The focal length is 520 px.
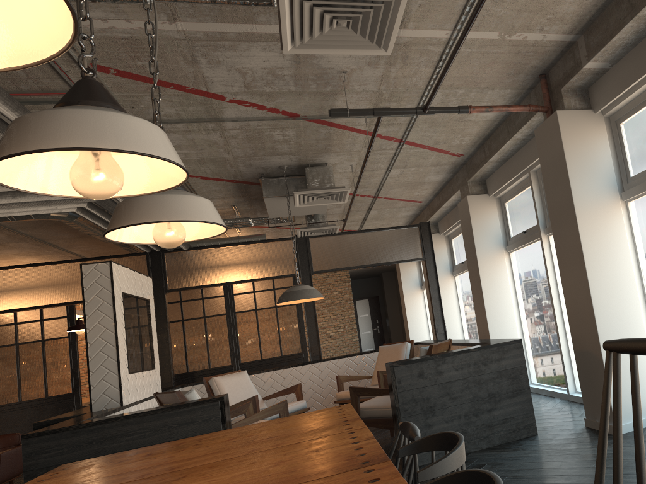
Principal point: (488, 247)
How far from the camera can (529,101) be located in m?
5.08

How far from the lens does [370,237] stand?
8.52 meters

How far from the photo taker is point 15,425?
295 inches

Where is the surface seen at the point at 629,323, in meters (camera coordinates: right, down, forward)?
(1.15, 0.62, 4.29)

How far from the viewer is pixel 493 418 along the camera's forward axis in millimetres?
4405

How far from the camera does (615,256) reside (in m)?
4.35

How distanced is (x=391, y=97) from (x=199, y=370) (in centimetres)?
618

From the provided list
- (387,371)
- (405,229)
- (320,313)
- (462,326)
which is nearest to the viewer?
(387,371)

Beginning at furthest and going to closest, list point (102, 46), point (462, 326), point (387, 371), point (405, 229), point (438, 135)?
1. point (462, 326)
2. point (405, 229)
3. point (438, 135)
4. point (387, 371)
5. point (102, 46)

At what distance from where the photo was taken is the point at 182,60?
11.5ft

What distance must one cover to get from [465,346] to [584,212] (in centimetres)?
200

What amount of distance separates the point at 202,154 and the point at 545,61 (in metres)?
3.46

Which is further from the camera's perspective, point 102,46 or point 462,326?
point 462,326

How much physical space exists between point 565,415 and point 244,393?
12.3ft

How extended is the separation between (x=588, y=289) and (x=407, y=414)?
1757 mm

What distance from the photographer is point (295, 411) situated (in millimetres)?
5965

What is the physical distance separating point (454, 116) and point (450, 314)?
495 cm

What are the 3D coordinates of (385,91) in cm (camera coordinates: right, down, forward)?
(-89, -133, 449)

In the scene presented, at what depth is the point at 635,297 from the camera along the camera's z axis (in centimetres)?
435

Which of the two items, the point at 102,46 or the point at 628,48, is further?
the point at 628,48

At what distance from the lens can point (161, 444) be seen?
223cm

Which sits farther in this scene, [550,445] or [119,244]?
[119,244]

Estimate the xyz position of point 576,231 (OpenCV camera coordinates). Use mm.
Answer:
(718, -129, 4310)
